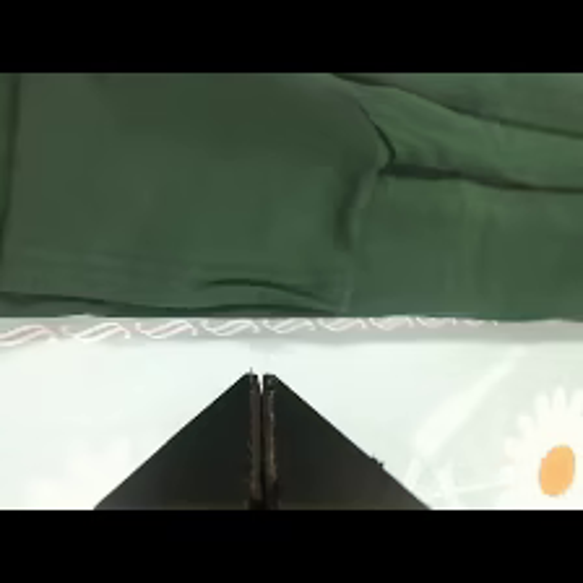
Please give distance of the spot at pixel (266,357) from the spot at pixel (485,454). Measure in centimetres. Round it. approx 18 centimetres
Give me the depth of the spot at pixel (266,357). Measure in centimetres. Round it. Close to 34 centimetres.
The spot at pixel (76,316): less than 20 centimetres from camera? no
